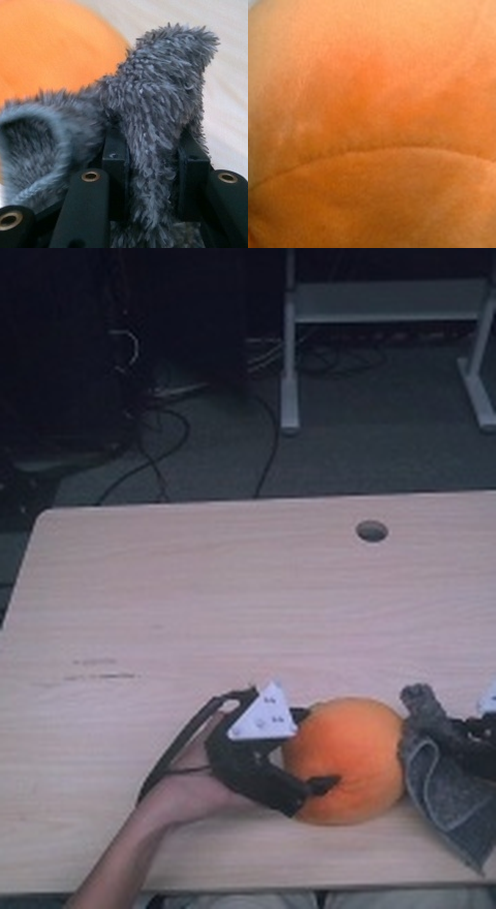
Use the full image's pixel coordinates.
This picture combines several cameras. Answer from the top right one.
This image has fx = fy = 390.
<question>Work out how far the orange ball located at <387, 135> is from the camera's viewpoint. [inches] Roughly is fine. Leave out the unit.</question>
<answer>3</answer>
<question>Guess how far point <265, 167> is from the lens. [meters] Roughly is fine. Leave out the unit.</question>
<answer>0.08</answer>
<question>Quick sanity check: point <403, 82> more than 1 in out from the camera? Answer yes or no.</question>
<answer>yes</answer>
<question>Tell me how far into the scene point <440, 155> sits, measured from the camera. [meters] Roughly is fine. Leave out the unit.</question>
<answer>0.08</answer>
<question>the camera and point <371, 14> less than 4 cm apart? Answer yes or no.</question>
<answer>no</answer>
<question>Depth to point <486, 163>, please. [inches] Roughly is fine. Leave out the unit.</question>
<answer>3</answer>
